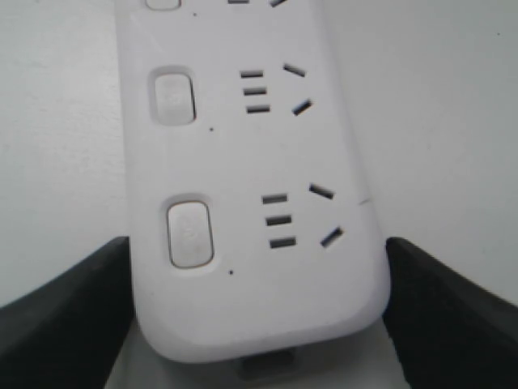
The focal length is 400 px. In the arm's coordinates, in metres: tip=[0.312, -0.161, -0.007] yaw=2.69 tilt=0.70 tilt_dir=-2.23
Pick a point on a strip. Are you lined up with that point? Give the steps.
Strip: pixel (252, 162)
Going straight down, the gripper lands at: (263, 282)
Offset right in the image ≈ -0.008 m
Offset up in the image ≈ 0.030 m
Image right, in the arm's axes = (cos(yaw), sin(yaw)) = (cos(2.69), sin(2.69)) = (-0.900, 0.436)
Image up, in the arm's axes = (-sin(yaw), cos(yaw)) = (-0.436, -0.900)
Move = offset right × image right + offset up × image up = -0.008 × (-0.900, 0.436) + 0.030 × (-0.436, -0.900) = (-0.006, -0.030) m
New position = tip + move = (0.312, -0.161) + (-0.006, -0.030) = (0.306, -0.191) m
Distance to move = √((-0.006)² + (-0.030)²) = 0.031 m
Lined up (within 0.02 m)? 0.031 ≥ 0.02, so no
